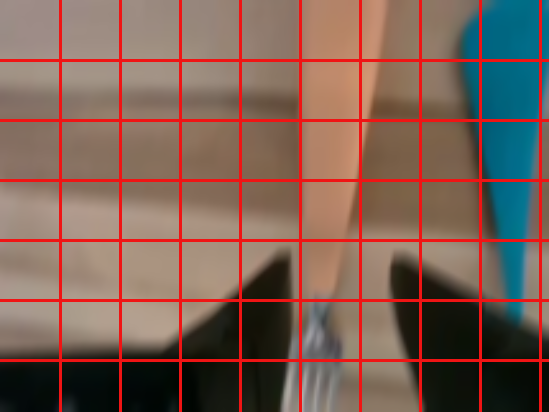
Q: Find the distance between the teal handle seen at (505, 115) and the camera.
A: 9.6 centimetres.
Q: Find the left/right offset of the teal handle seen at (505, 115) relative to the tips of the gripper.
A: 3.9 centimetres to the right.
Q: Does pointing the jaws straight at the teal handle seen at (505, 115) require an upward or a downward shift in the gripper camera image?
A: Up.
